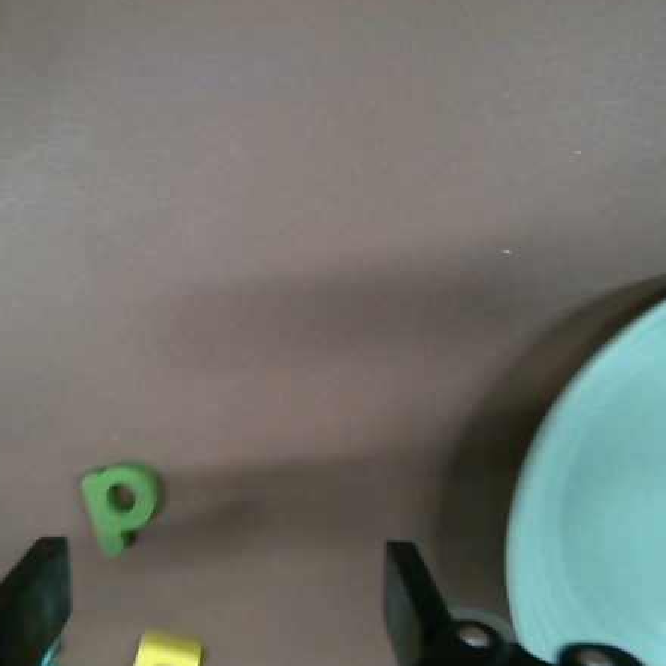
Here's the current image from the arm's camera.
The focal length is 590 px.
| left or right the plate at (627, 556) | right |
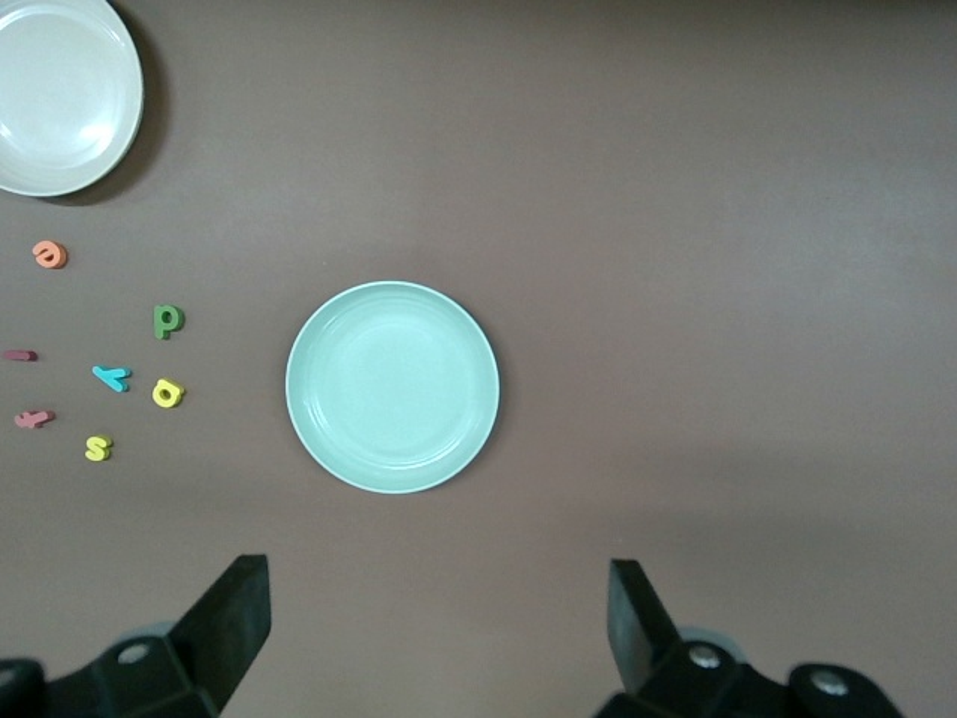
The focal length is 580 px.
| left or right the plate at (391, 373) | left |
